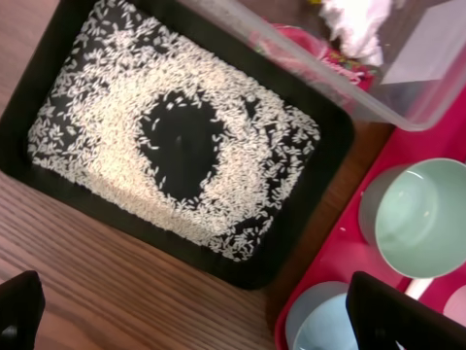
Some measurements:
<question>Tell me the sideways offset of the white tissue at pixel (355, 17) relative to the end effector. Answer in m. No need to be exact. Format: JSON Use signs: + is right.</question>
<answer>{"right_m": 0.14}</answer>
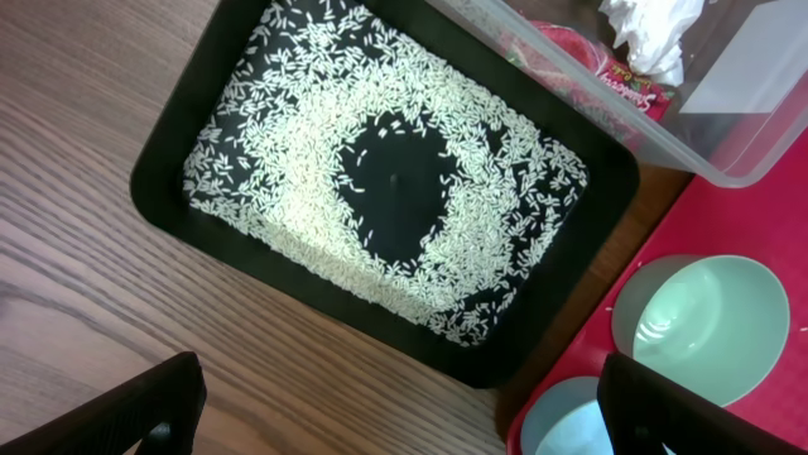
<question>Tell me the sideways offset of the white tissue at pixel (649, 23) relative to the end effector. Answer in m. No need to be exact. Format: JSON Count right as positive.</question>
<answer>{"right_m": 0.15}</answer>
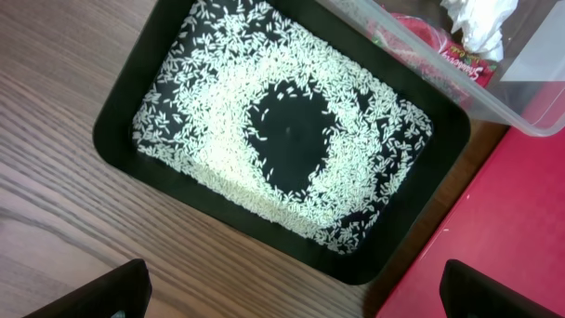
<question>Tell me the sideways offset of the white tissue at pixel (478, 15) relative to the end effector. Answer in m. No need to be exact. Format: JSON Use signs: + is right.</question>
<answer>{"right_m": 0.15}</answer>
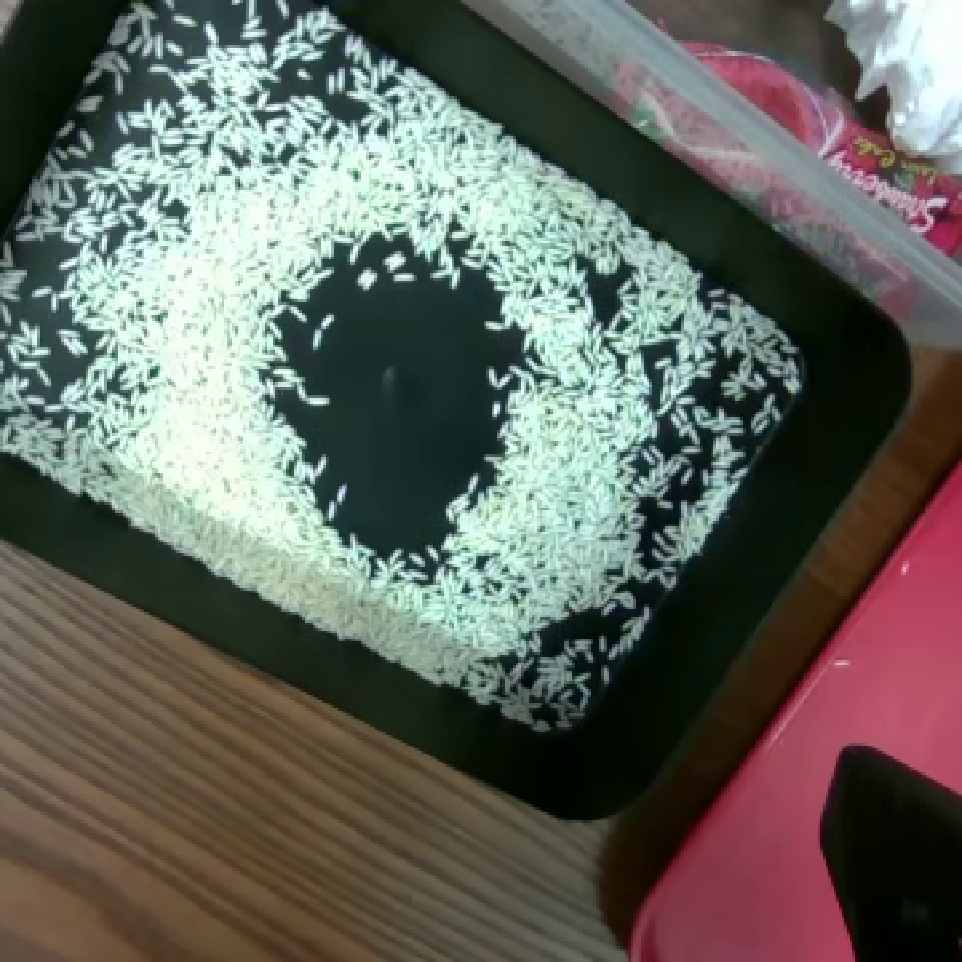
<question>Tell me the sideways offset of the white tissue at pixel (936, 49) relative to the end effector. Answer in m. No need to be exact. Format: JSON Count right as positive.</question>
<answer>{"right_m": 0.15}</answer>
